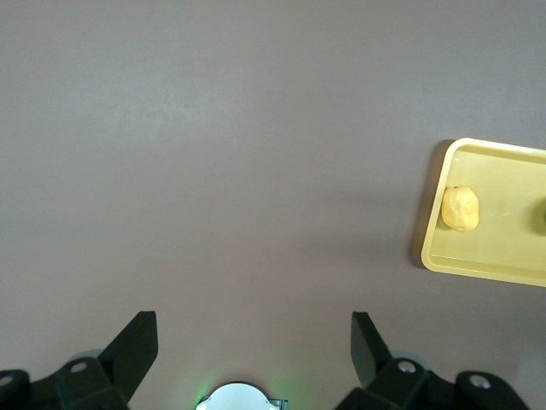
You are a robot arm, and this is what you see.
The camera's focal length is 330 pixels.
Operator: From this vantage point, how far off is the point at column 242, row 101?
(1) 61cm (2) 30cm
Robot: (1)
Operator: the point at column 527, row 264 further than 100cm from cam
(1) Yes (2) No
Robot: (2)
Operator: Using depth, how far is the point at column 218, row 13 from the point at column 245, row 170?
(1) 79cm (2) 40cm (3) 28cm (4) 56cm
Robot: (3)
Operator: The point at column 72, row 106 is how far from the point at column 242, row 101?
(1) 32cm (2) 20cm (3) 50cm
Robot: (1)
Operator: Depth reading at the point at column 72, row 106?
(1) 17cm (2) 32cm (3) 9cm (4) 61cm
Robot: (4)
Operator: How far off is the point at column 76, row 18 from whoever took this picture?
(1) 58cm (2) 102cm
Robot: (1)
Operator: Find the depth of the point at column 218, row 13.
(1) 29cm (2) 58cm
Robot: (2)
